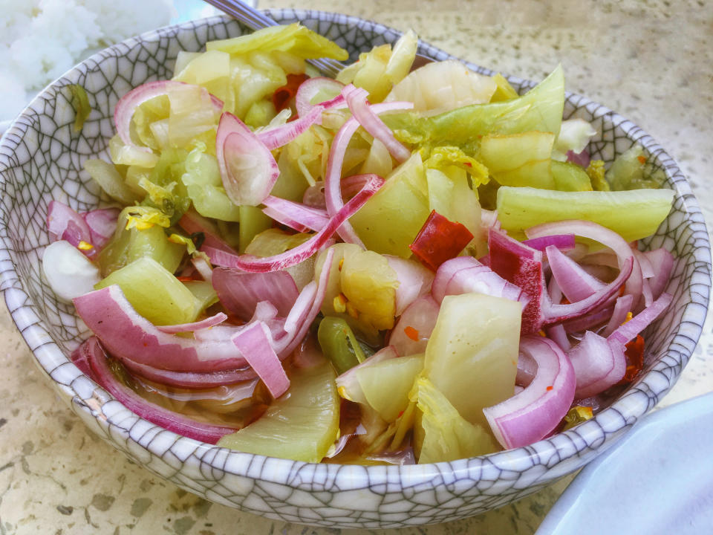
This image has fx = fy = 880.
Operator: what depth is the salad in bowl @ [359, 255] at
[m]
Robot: roughly 0.203 meters
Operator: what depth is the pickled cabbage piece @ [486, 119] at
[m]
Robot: roughly 0.225 meters
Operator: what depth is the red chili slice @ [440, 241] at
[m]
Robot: roughly 0.202 meters
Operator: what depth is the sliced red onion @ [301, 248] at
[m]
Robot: roughly 0.209 meters
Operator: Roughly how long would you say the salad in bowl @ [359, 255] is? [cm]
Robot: roughly 14.8 centimeters
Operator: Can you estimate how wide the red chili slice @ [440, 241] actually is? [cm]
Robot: roughly 1.1 centimeters
